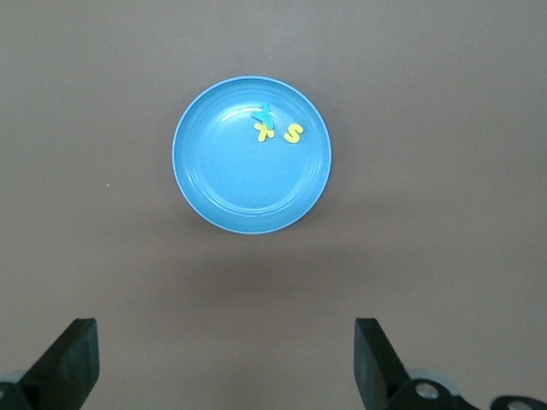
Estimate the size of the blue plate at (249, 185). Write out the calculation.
Physical span ≈ 19.7 cm
Opposite edges: (172, 155), (330, 155)
Span in the image = 330 - 172 = 158 px
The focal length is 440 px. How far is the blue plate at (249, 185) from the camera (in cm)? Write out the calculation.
Distance from the camera = focal length * physical span / span in the image = 440 * 19.7 / 158 = 54.9 cm
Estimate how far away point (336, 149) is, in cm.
56.0
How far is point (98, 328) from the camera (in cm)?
60.2
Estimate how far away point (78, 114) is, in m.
0.567
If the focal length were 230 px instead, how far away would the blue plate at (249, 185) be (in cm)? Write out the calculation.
Distance from the camera = focal length * physical span / span in the image = 230 * 19.7 / 158 = 28.7 cm
